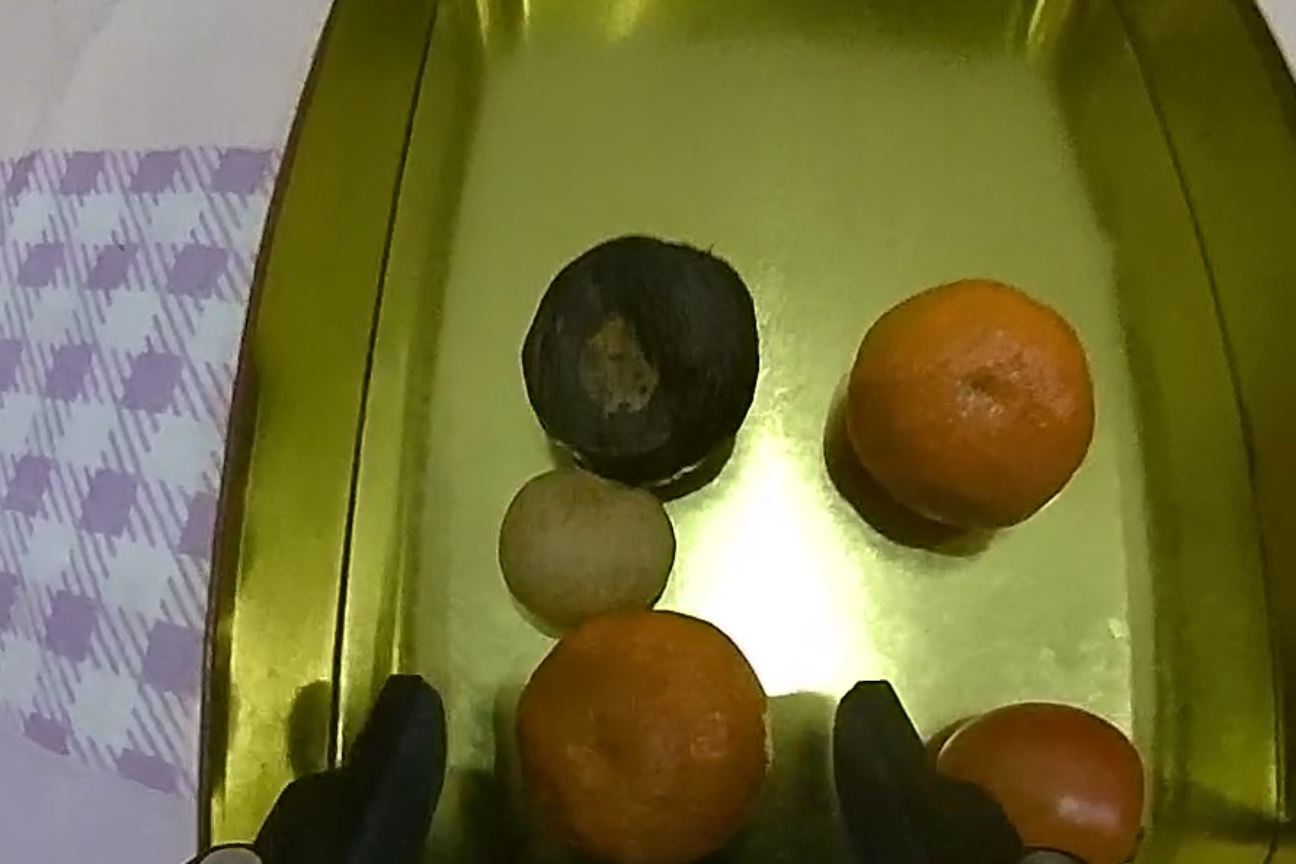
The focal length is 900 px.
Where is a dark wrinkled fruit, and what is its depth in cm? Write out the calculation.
Pixel: (642, 346)
Opposite edges: (599, 472), (686, 246)
Apparent size = √((686 − 599)² + (472 − 246)²) = 242 px
Real size ≈ 3.8 cm
Distance = focal length × real size / apparent size = 900 × 3.8 / 242 = 14.1 cm
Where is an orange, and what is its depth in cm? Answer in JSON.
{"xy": [973, 418], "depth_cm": 12.4}
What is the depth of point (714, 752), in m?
0.11
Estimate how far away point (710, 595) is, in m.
0.15
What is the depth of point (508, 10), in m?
0.19
